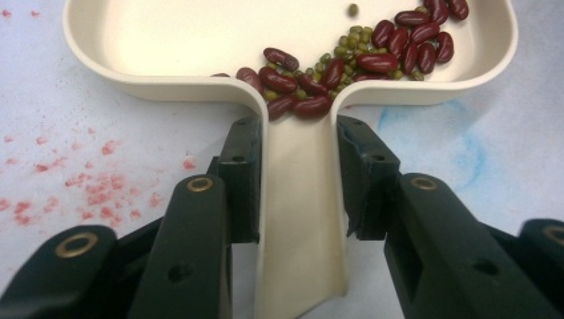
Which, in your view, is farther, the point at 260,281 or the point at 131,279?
the point at 260,281

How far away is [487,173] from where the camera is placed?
11.7cm

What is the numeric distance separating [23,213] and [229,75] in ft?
0.304

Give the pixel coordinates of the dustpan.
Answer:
(200, 47)

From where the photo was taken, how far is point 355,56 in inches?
4.49

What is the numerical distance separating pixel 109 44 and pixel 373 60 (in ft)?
0.349

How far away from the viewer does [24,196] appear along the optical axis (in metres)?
0.108

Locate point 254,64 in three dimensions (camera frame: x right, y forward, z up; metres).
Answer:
(-0.011, 0.119, 0.039)

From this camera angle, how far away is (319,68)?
4.50 inches

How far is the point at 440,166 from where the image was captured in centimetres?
11.7

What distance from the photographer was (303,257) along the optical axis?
96 millimetres

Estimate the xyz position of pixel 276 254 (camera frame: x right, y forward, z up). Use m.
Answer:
(-0.002, 0.096, -0.031)

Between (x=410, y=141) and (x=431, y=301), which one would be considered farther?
(x=410, y=141)

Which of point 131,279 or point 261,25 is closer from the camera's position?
point 131,279

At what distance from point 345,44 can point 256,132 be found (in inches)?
2.40

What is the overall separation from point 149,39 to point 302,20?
0.066 meters

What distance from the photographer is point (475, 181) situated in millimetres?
116

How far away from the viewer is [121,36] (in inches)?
4.76
